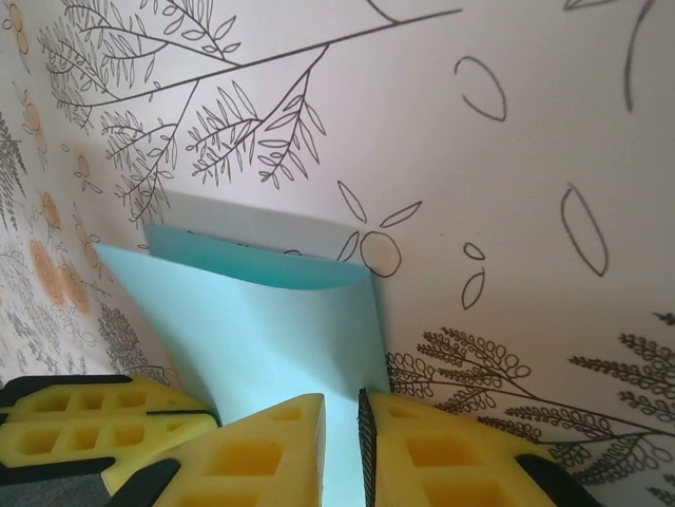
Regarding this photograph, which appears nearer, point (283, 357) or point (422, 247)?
point (422, 247)

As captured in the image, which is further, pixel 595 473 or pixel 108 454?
pixel 108 454

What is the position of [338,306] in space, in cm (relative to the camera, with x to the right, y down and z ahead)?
(-0.1, 1.1, 8.8)

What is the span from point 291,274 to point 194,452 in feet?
0.140

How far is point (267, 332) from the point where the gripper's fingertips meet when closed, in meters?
0.029

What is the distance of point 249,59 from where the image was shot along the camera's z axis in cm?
8.5

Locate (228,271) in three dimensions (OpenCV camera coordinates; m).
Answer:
(-0.031, 0.005, 0.113)

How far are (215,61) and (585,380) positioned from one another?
9.5 centimetres

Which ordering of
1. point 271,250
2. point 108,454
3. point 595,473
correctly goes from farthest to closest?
point 108,454 → point 271,250 → point 595,473

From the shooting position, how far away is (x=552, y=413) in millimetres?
68

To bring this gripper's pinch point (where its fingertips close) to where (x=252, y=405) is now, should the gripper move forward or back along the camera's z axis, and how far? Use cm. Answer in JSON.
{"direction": "forward", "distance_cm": 3.4}

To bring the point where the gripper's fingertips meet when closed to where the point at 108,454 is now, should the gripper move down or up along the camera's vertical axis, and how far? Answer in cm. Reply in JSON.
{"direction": "down", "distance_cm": 2.4}

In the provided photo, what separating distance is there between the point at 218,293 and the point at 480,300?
7.4 centimetres

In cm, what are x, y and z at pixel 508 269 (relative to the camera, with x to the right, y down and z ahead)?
(2.7, 0.3, 6.5)

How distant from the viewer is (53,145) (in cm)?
16.7

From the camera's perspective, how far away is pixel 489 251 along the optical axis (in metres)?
0.066

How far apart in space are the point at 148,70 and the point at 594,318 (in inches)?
4.59

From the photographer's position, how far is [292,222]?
92 millimetres

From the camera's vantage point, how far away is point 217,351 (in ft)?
0.423

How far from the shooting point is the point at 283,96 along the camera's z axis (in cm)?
8.2

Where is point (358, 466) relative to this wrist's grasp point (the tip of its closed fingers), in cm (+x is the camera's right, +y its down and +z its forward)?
(0.3, 1.8, 1.0)

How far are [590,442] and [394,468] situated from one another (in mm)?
32

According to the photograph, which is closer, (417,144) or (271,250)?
(417,144)

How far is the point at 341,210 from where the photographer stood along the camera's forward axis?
0.270ft

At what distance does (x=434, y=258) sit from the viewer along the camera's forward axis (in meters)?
0.073

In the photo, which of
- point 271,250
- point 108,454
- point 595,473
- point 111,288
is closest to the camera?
point 595,473

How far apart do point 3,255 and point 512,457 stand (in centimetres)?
34.8
